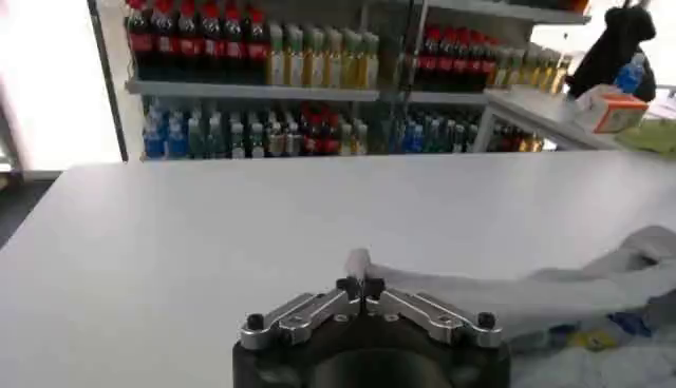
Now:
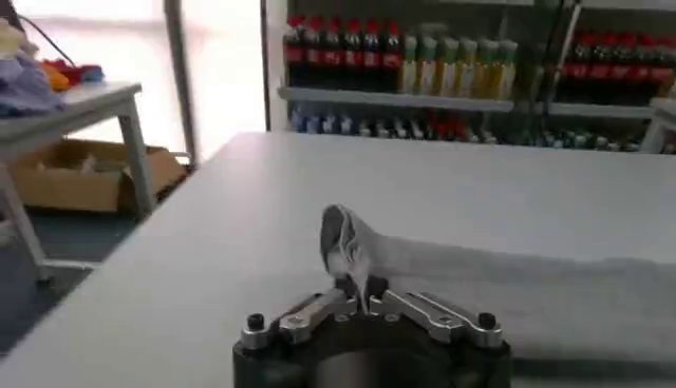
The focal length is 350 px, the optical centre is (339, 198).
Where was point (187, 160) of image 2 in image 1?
[8, 167]
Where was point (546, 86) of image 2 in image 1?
[405, 77]
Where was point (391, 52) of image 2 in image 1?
[256, 42]
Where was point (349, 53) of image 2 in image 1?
[209, 42]
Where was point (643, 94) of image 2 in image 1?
[478, 83]
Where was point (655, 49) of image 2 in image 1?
[483, 44]
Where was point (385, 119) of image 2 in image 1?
[257, 112]
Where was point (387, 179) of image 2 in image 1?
[265, 216]
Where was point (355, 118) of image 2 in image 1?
[224, 112]
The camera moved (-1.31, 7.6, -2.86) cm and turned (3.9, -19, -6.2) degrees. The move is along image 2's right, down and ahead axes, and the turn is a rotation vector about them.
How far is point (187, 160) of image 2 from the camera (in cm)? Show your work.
Match in image 1: (8, 167)
Lens distortion: small
Corrected for the turn = (8, 167) rotated by (-3.9, 19, 6.2) degrees = (184, 172)
Parallax in y = 172 - 160 = 12 px
Pixels from centre = 172 - 198 = -26 px
Depth = (focal length * move down - pixels from centre * move ahead) / parallax = (350 * 7.6 - (-26) * (-2.86)) / 12 = (2660 - 74.36) / 12 = 2585.64 / 12 = 215.5 cm
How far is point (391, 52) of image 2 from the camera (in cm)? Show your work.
Match in image 1: (256, 42)
Lens distortion: small
Corrected for the turn = (256, 42) rotated by (-3.9, 19, 6.2) degrees = (389, 70)
Parallax in y = 70 - 52 = 18 px
Pixels from centre = 70 - 198 = -128 px
Depth = (focal length * move down - pixels from centre * move ahead) / parallax = (350 * 7.6 - (-128) * (-2.86)) / 18 = (2660 - 366.08) / 18 = 2293.92 / 18 = 127.4 cm
